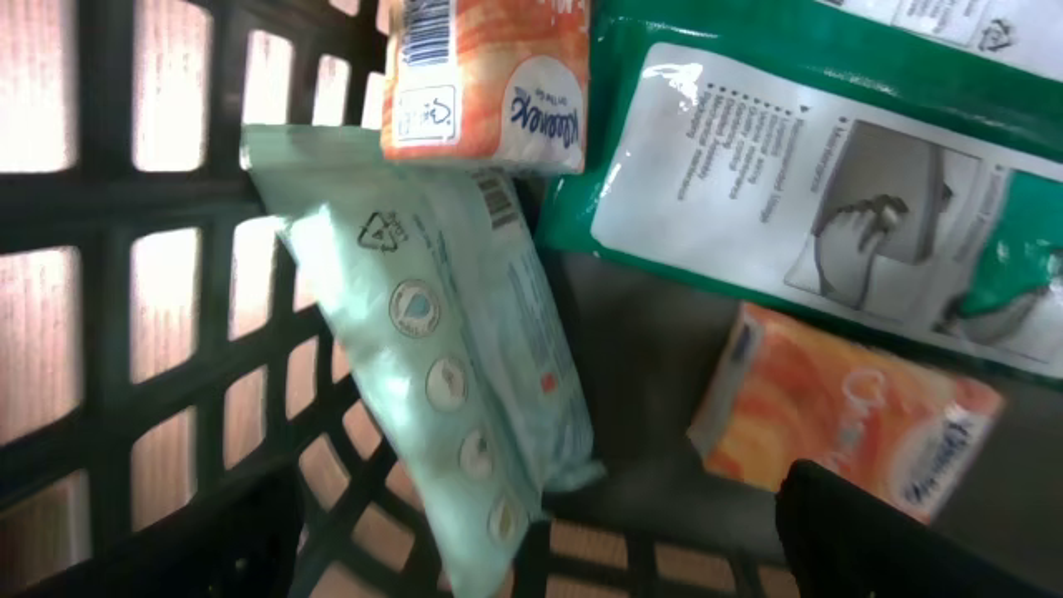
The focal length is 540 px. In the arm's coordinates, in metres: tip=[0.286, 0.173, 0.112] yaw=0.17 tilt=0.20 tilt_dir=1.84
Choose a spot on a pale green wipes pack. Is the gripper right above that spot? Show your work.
Pale green wipes pack: pixel (449, 382)
Going straight down, the gripper lands at: (536, 363)
Error right in the image ≈ -0.019 m
Error up in the image ≈ 0.006 m, after correcting for the viewing angle (in raw pixels, the point is below the landing spot)
Image right, in the arm's axes = (cos(yaw), sin(yaw)) = (cos(0.17), sin(0.17)) = (0.986, 0.169)
Image up, in the arm's axes = (-sin(yaw), cos(yaw)) = (-0.169, 0.986)
Move = error right × image right + error up × image up = -0.019 × (0.986, 0.169) + 0.006 × (-0.169, 0.986) = (-0.020, 0.003) m
Goal = tip + move = (0.286, 0.173) + (-0.020, 0.003) = (0.266, 0.176) m
Length of the move = √((-0.020)² + 0.003²) = 0.02022 m
Lined up (within 0.02 m)? 0.02022 ≥ 0.02, so no
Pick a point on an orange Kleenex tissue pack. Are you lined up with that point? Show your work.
Orange Kleenex tissue pack: pixel (482, 83)
Going straight down, the gripper lands at: (536, 363)
Error right in the image ≈ -0.011 m
Error up in the image ≈ 0.072 m
Image right, in the arm's axes = (cos(yaw), sin(yaw)) = (cos(0.17), sin(0.17)) = (0.986, 0.169)
Image up, in the arm's axes = (-sin(yaw), cos(yaw)) = (-0.169, 0.986)
Move = error right × image right + error up × image up = -0.011 × (0.986, 0.169) + 0.072 × (-0.169, 0.986) = (-0.023, 0.069) m
Goal = tip + move = (0.286, 0.173) + (-0.023, 0.069) = (0.263, 0.242) m
Length of the move = √((-0.023)² + 0.069²) = 0.073 m
Lined up (within 0.02 m)? 0.073 ≥ 0.02, so no
